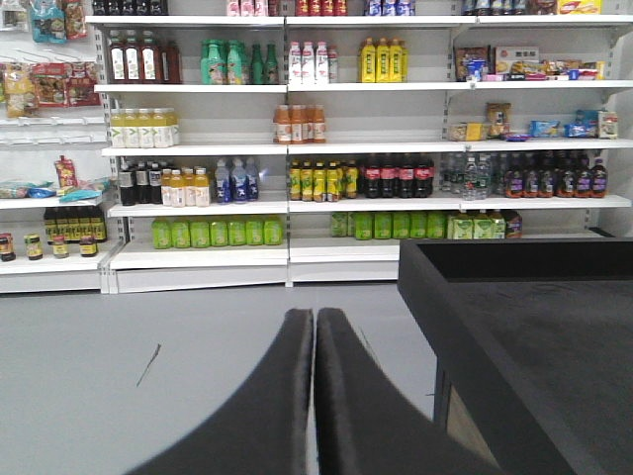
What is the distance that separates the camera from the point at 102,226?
2.663 metres

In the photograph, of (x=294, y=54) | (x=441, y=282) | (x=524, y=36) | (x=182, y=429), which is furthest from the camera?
(x=524, y=36)

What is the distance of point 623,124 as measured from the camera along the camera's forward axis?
268.1 centimetres

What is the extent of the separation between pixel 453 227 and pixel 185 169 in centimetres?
141.6

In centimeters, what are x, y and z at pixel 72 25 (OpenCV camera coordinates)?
(-118.5, -97.0, 242.1)

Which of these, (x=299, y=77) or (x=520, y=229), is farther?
(x=520, y=229)

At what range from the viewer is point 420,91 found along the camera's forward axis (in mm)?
2622

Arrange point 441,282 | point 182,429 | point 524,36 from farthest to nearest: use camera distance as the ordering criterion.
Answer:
1. point 524,36
2. point 182,429
3. point 441,282

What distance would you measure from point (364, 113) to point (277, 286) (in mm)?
1034

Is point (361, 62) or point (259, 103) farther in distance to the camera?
point (259, 103)

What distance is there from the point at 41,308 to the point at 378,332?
155.2cm

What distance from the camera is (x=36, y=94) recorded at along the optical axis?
247.1cm

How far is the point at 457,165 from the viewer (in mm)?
2636

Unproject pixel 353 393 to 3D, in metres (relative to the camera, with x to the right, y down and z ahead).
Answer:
(0.006, 0.028, 0.080)

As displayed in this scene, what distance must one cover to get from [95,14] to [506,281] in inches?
84.36

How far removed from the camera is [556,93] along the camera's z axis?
2666 mm

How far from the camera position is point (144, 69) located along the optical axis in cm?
225.5

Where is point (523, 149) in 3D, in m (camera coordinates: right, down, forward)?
(1.094, -0.381, 2.570)

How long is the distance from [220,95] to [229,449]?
2631 mm

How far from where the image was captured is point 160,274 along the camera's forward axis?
2.441m

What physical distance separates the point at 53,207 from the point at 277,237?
1181mm

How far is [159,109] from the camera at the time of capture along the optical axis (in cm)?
236.1

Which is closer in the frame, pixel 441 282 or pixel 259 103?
pixel 441 282
